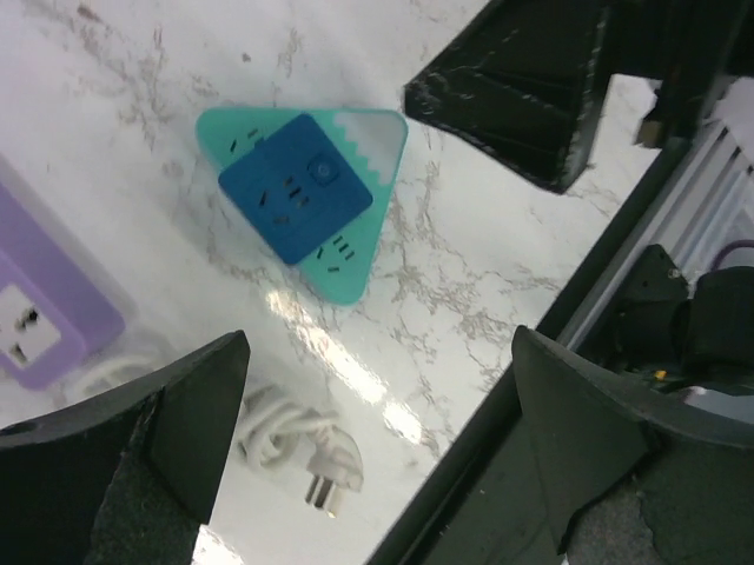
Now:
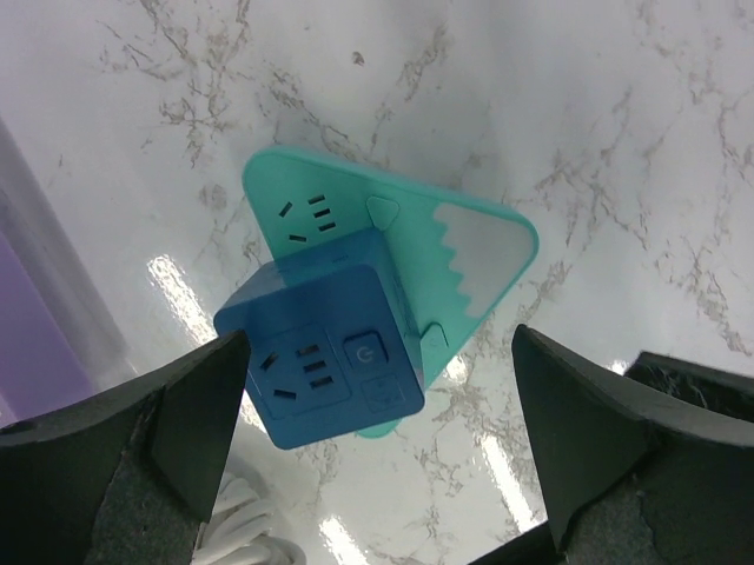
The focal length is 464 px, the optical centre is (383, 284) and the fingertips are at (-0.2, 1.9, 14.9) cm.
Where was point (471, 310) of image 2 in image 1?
[382, 179]
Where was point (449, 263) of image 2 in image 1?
[355, 151]
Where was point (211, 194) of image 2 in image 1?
[171, 167]
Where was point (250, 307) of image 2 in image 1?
[239, 163]
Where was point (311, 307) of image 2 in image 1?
[279, 155]
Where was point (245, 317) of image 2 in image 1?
[239, 170]
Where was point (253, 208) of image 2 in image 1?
[210, 152]
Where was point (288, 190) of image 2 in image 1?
[231, 130]
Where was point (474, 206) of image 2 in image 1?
[357, 110]
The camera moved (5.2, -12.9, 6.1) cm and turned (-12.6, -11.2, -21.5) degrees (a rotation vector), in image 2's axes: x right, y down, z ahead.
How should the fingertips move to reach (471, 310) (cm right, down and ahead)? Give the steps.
Match in image 1: (382, 179)
Lens distortion: small
Corrected for the turn = (382, 179) rotated by (12.6, 11.2, 21.5) degrees = (539, 88)
Parallax in y = 88 - 310 = -222 px
Pixels from centre = 88 - 284 = -196 px
Depth = (focal length * move down - pixels from centre * move ahead) / parallax = (464 * (-12.9) - (-196) * 6.1) / (-222) = (-5985.6 - (-1195.6)) / (-222) = -4790 / (-222) = 21.6 cm
Right of the camera = (x - centre x) * depth / focal length = (471 - 383) * 21.6 / 464 = 4.1 cm
Down from the camera = (y - centre y) * depth / focal length = (310 - 284) * 21.6 / 464 = 1.2 cm
Offset = (right, down, depth) - fingertips = (4.1, 1.2, 21.6) - (-0.2, 1.9, 14.9) = (4.3, -0.7, 6.7) cm
Is that point where the fingertips would close? no
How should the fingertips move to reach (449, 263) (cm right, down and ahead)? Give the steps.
Match in image 1: (355, 151)
Lens distortion: small
Corrected for the turn = (355, 151) rotated by (12.6, 11.2, 21.5) degrees = (523, 46)
Parallax in y = 46 - 263 = -217 px
Pixels from centre = 46 - 284 = -238 px
Depth = (focal length * move down - pixels from centre * move ahead) / parallax = (464 * (-12.9) - (-238) * 6.1) / (-217) = (-5985.6 - (-1451.8)) / (-217) = -4533.8 / (-217) = 20.9 cm
Right of the camera = (x - centre x) * depth / focal length = (449 - 383) * 20.9 / 464 = 3.0 cm
Down from the camera = (y - centre y) * depth / focal length = (263 - 284) * 20.9 / 464 = -0.9 cm
Offset = (right, down, depth) - fingertips = (3.0, -0.9, 20.9) - (-0.2, 1.9, 14.9) = (3.2, -2.8, 6.0) cm
Is that point where the fingertips would close? no
